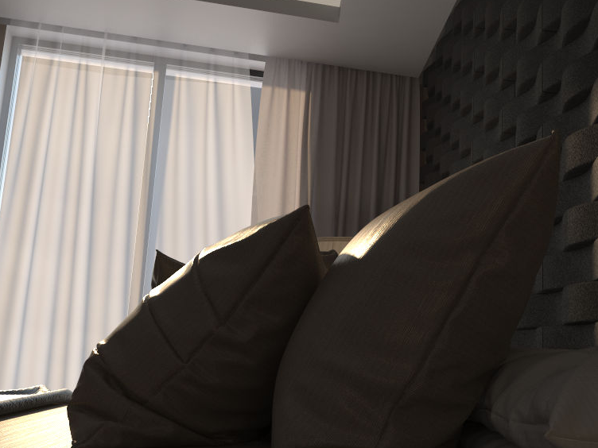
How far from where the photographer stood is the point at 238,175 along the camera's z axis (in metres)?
4.05

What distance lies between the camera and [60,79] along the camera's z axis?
393 centimetres

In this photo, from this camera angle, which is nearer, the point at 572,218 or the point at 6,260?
the point at 572,218

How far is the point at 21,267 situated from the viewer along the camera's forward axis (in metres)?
3.78

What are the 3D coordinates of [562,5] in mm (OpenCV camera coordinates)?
(770, -640, 2006)

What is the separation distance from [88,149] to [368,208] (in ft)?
5.35

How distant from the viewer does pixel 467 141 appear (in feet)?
9.84

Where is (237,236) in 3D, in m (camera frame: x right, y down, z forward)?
(-0.10, 0.02, 1.20)

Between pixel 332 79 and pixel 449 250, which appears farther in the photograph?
pixel 332 79

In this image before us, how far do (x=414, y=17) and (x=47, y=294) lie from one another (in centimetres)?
240

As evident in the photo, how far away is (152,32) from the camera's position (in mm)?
3965

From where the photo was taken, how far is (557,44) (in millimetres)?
2092

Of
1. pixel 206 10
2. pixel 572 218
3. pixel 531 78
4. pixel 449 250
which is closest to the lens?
pixel 449 250

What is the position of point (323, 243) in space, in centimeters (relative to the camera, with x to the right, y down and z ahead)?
(10, 8, 275)

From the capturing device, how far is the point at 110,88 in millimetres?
3966

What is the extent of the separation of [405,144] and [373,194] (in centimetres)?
39

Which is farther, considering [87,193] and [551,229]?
[87,193]

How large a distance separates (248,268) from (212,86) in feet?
10.4

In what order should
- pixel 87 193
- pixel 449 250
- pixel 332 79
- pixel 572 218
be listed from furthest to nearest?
pixel 332 79 > pixel 87 193 > pixel 572 218 > pixel 449 250

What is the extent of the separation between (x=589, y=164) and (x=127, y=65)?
295 centimetres

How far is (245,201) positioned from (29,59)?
1.42m

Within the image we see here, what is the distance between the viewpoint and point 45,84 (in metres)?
3.92

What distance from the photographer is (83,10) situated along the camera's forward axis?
12.3ft
